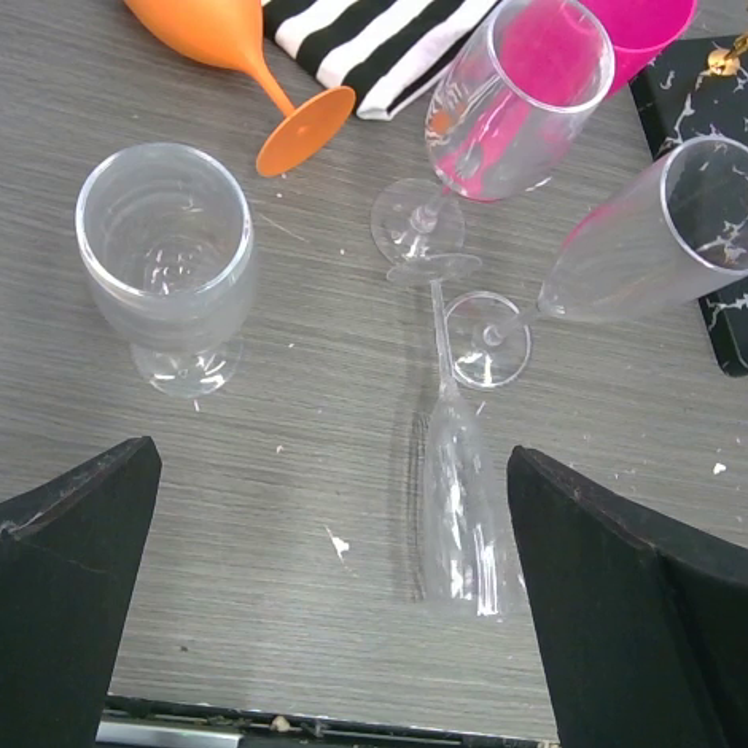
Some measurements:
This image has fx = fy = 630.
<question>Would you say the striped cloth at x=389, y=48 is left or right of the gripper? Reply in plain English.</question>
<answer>Hmm, right.</answer>
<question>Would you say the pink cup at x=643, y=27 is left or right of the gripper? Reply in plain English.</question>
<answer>Hmm, right.</answer>
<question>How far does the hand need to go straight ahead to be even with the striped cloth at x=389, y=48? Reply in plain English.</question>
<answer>Around 14.6 inches to go.</answer>
